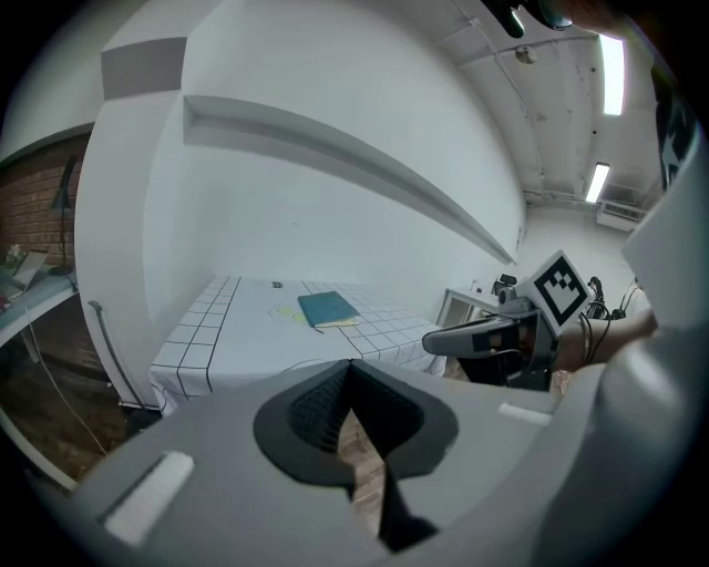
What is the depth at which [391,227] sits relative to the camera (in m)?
1.032

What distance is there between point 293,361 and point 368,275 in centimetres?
80.6

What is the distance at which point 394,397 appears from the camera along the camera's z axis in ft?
0.209

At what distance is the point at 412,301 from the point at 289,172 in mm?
1254

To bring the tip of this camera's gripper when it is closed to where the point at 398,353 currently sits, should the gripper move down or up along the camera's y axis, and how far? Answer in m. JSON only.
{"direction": "down", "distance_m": 0.141}

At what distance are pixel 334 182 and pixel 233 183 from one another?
0.470 meters

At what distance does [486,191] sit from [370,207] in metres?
1.506

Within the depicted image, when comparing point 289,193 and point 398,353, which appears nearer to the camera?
point 398,353

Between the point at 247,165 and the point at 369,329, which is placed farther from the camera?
the point at 247,165

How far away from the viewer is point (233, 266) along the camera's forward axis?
65.5cm

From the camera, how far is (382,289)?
1.139 m

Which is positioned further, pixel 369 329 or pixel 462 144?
pixel 462 144

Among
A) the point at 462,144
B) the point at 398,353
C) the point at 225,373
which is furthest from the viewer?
the point at 462,144

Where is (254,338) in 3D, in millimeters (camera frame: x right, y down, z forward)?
(-213, 125, 325)

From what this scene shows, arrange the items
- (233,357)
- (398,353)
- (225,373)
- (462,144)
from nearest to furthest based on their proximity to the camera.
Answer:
(225,373), (233,357), (398,353), (462,144)

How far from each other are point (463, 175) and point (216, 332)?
68.91 inches

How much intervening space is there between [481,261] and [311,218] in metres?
2.315

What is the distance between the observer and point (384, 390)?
0.227ft

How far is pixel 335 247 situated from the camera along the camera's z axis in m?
0.880

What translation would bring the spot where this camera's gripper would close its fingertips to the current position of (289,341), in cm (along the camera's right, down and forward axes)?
(-14.6, 8.1, 23.7)

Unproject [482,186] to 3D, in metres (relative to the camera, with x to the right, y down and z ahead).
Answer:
(1.312, -0.952, 1.297)

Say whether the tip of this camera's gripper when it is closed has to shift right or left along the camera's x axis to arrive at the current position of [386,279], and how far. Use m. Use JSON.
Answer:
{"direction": "right", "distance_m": 0.226}

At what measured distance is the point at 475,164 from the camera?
1.171 meters

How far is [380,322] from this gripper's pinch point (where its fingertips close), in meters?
0.448

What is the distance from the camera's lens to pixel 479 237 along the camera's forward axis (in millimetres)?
1759

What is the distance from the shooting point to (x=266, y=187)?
632 millimetres

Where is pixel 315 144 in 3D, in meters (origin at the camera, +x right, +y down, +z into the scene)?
(-0.177, -0.662, 0.667)
